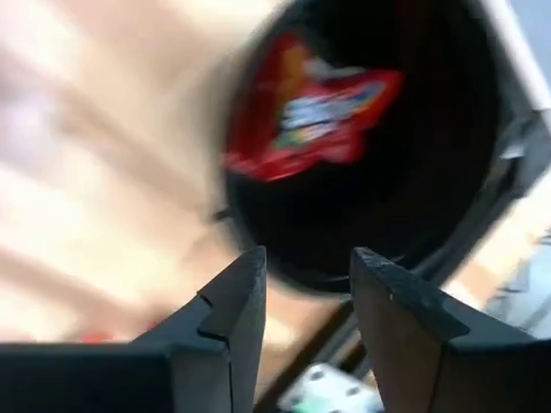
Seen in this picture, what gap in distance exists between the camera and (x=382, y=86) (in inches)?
8.95

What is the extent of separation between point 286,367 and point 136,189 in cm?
21.6

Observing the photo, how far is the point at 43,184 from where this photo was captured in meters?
0.223

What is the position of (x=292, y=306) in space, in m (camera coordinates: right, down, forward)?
(0.014, 0.087, 0.325)

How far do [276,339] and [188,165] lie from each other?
6.92 inches

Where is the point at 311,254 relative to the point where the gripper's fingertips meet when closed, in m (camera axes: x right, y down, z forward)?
(0.007, 0.008, 0.097)

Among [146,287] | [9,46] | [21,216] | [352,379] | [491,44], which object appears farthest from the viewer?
[352,379]

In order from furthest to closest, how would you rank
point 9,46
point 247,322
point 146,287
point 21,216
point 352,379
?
point 352,379 → point 146,287 → point 21,216 → point 9,46 → point 247,322

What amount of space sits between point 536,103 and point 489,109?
18.7cm

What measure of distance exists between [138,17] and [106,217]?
0.122 meters

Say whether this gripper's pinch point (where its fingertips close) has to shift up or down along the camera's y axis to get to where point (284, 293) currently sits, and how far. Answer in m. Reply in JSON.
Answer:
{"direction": "down", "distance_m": 0.055}

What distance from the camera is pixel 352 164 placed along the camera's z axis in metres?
0.253

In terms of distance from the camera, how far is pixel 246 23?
9.05 inches

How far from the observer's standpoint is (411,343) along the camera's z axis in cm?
6.8

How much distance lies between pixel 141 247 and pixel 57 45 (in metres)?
0.131

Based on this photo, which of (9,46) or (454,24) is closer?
(454,24)

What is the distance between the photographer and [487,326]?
0.061 m

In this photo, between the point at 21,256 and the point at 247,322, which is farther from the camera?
the point at 21,256

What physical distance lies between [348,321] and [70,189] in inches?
9.64

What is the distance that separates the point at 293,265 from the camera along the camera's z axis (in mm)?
186

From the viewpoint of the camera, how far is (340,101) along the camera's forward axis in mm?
229

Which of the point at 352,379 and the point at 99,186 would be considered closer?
the point at 99,186

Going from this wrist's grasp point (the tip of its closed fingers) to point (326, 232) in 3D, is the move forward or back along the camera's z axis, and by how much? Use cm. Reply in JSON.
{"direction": "forward", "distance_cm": 11.7}

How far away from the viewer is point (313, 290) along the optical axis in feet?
0.586

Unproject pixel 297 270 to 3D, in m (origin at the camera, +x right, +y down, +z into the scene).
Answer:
(0.011, 0.031, 0.185)

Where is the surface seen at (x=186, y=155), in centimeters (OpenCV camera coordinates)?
(-5.8, -3.4, 24.7)

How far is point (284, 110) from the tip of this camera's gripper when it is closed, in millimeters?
135
